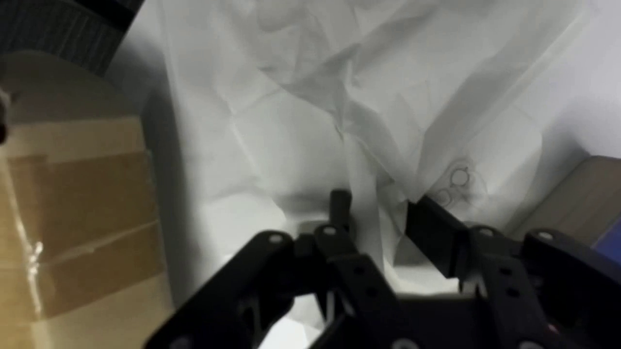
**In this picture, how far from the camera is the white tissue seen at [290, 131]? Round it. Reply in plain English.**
0.16 metres from the camera.

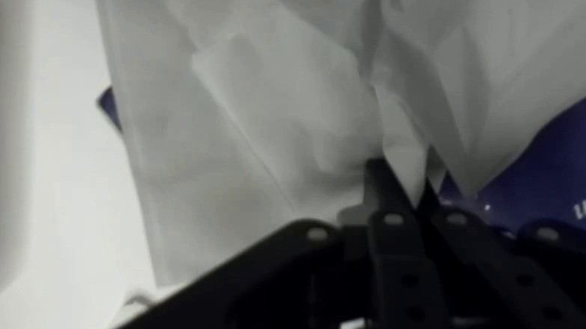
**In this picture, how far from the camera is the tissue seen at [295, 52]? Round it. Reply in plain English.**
0.16 metres from the camera.

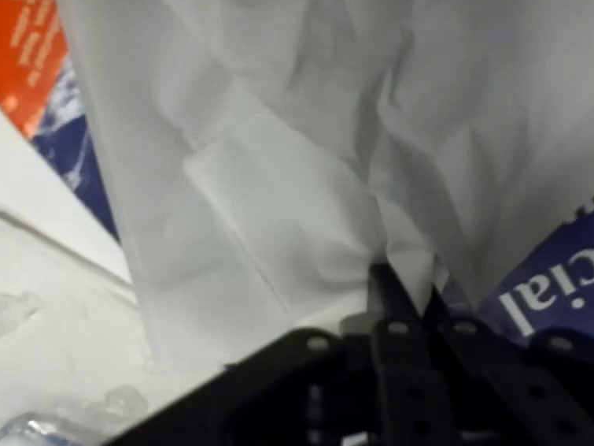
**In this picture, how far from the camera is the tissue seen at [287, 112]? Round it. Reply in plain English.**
0.15 metres from the camera.

